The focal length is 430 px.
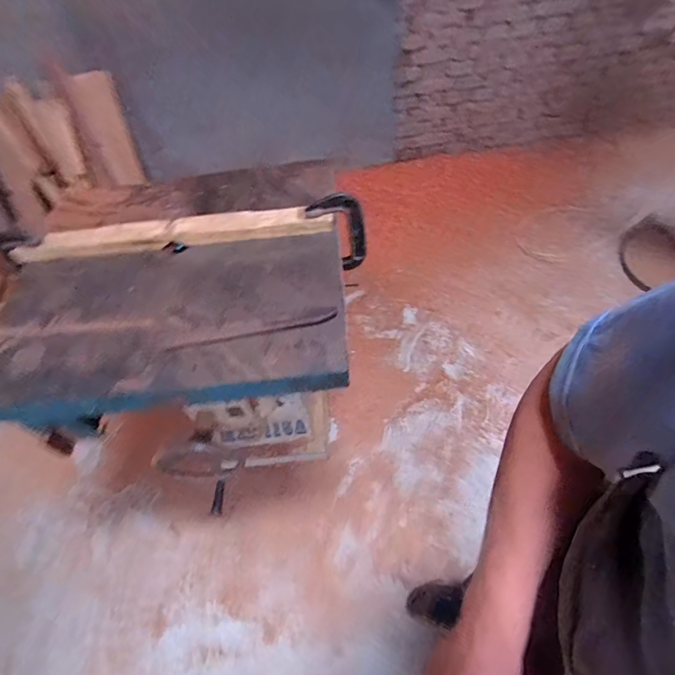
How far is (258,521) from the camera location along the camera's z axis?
50.27 inches

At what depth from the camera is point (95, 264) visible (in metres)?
0.85

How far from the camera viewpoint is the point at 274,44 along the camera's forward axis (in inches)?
68.46

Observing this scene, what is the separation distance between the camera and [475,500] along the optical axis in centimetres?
127.7

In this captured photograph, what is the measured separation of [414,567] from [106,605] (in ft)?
2.97

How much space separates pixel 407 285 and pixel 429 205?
50.7cm

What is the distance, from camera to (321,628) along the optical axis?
1147mm

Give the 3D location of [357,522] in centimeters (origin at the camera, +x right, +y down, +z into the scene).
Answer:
(6.0, 54.8, 127.6)

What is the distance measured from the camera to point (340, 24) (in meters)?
1.65

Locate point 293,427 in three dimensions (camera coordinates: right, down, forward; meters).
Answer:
(-0.136, 0.280, 1.348)

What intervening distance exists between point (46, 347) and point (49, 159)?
56.59 inches

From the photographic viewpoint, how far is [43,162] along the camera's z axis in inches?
69.44

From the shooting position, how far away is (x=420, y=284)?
5.818ft

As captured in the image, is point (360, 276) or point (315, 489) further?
point (360, 276)

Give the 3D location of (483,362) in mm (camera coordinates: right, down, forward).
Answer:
(521, 88, 1543)

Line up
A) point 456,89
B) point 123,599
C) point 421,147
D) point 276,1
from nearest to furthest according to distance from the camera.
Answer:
point 123,599 → point 276,1 → point 456,89 → point 421,147

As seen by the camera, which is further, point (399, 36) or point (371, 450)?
point (399, 36)

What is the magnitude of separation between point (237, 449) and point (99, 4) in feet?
5.27

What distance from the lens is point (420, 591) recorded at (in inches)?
44.89

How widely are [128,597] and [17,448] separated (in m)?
0.62

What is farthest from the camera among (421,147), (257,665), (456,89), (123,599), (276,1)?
(421,147)

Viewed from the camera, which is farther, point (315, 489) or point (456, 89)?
point (456, 89)

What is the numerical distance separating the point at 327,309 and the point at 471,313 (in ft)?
3.61
